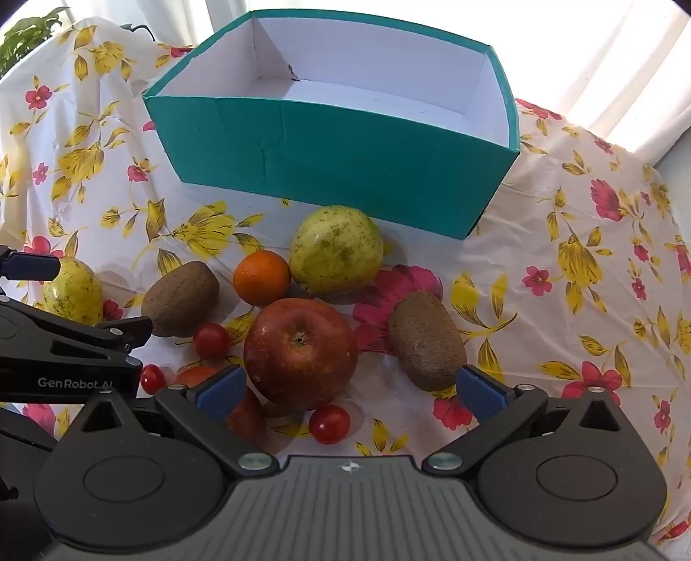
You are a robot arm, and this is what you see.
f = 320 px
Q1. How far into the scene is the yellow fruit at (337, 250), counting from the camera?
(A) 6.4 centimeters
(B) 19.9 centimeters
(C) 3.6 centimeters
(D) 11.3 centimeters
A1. B

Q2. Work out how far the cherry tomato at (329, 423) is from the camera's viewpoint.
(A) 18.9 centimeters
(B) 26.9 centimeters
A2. A

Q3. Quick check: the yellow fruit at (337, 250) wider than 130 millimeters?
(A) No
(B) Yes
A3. A

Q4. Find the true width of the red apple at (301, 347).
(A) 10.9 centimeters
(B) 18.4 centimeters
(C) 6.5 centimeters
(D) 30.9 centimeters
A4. C

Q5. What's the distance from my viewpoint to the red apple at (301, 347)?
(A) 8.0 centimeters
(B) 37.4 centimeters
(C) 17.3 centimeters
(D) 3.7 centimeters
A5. C

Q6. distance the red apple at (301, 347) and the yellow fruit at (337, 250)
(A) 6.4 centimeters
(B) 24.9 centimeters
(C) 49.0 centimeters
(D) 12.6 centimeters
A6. A

